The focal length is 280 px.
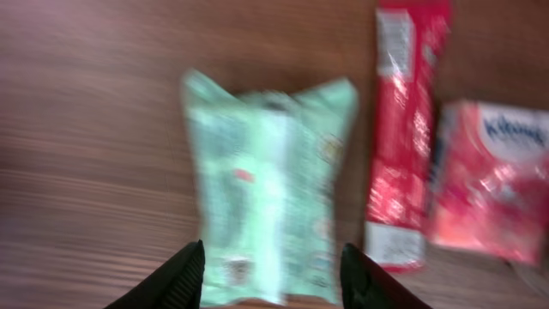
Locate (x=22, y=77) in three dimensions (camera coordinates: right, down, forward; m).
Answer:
(-0.142, -0.043, 0.157)

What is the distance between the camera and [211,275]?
0.151 metres

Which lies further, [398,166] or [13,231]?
[13,231]

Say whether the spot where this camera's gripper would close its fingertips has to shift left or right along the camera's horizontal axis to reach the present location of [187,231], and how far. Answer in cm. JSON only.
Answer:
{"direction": "left", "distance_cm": 5.1}

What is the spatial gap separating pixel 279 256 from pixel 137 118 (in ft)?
0.361

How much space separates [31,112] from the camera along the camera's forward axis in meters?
0.160

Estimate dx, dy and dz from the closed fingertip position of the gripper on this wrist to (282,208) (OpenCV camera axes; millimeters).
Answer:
(5, -9, 39)

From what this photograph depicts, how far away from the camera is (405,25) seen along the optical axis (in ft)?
0.469

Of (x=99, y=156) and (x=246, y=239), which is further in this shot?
(x=99, y=156)

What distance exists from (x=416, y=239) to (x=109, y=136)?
0.186m

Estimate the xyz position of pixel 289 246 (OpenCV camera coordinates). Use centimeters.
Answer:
(0.9, 4.7, 14.1)

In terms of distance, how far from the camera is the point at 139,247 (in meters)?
0.172

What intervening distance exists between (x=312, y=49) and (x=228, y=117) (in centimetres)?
6.3

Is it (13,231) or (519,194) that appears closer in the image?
(519,194)

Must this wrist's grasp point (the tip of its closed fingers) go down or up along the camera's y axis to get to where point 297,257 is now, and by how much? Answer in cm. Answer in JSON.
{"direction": "down", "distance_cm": 1.9}

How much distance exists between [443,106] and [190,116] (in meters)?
0.144

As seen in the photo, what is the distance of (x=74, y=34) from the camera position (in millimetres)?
153

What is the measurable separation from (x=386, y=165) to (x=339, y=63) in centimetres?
6.2

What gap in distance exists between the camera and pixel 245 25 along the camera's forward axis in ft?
0.496

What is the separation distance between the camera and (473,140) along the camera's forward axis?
0.137 metres

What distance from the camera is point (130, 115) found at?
159mm

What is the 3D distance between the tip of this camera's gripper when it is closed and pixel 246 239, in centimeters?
4.8

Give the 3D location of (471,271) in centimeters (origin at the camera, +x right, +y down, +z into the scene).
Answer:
(12.4, 7.3, 17.2)

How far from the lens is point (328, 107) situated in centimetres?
14.4

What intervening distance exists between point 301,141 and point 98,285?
0.161 metres
